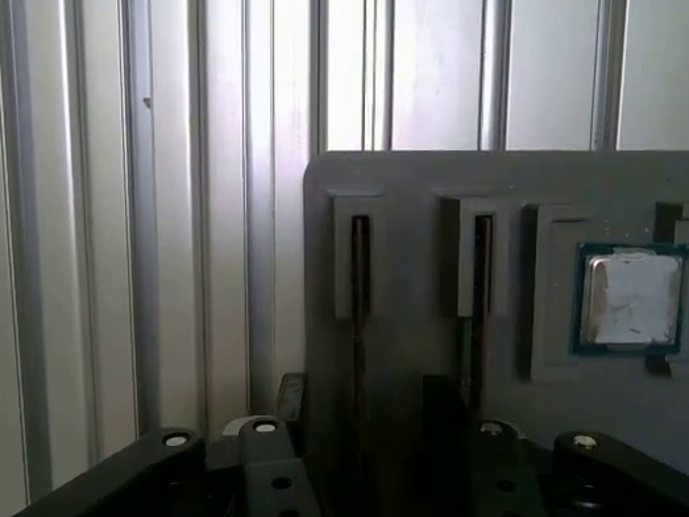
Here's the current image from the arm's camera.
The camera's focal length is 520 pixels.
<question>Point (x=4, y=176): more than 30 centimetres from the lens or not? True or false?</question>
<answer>False.</answer>
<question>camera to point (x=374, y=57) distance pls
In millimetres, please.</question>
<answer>171 millimetres.</answer>
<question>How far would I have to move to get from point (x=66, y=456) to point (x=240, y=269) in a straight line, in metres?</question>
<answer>0.094 metres.</answer>
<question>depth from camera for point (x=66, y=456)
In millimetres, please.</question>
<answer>185 millimetres.</answer>
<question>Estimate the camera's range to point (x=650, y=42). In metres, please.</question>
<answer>0.176 metres.</answer>
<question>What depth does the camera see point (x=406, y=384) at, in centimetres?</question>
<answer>17.7 centimetres.</answer>
